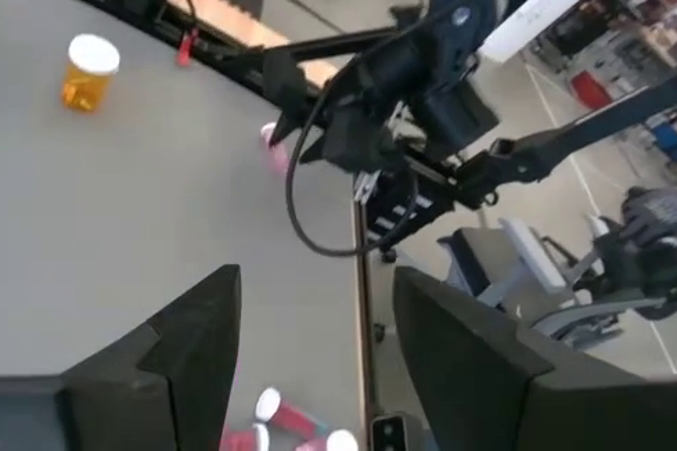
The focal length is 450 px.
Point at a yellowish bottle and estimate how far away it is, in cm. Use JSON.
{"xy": [94, 56], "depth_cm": 42.2}
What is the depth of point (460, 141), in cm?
42.7
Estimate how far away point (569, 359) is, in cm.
6.2
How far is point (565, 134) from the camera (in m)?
0.633
